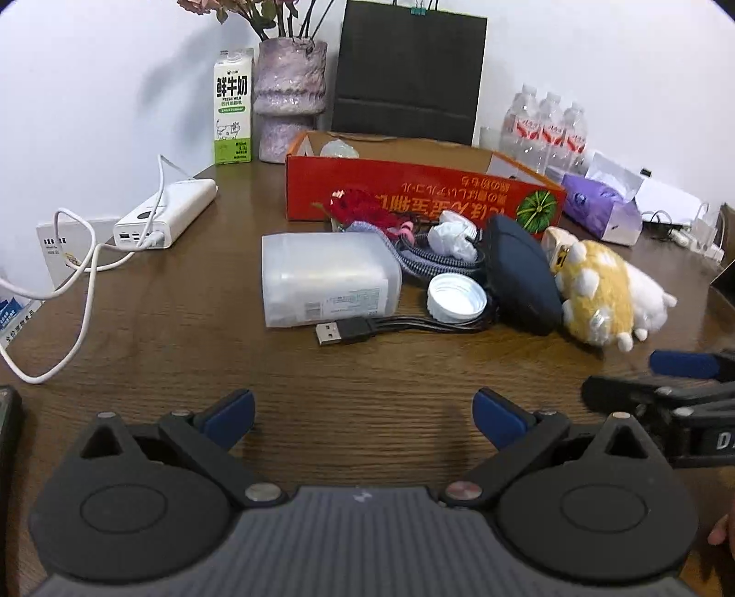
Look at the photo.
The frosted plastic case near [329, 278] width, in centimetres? approx. 8.3 centimetres
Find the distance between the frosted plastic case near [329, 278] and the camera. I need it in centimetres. approx. 19.4 centimetres
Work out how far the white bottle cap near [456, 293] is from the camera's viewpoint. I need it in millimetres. approx. 226 millimetres
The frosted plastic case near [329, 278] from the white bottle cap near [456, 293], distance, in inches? approx. 3.5 inches
